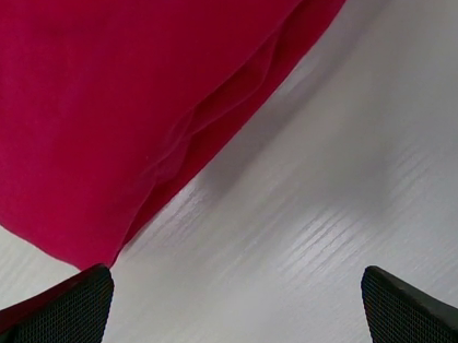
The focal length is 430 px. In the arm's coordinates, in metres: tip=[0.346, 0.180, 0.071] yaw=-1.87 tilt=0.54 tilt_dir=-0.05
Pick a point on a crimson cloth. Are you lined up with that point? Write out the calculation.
Crimson cloth: pixel (67, 90)
Going straight down, the gripper lands at: (253, 219)
Offset right in the image ≈ -0.059 m
Offset up in the image ≈ 0.060 m
Image right, in the arm's axes = (cos(yaw), sin(yaw)) = (cos(-1.87), sin(-1.87)) = (-0.295, -0.956)
Image up, in the arm's axes = (-sin(yaw), cos(yaw)) = (0.956, -0.295)
Move = offset right × image right + offset up × image up = -0.059 × (-0.295, -0.956) + 0.060 × (0.956, -0.295) = (0.075, 0.039) m
New position = tip + move = (0.346, 0.180) + (0.075, 0.039) = (0.421, 0.219) m
Distance to move = √(0.075² + 0.039²) = 0.085 m
Lined up (within 0.02 m)? 0.085 ≥ 0.02, so no
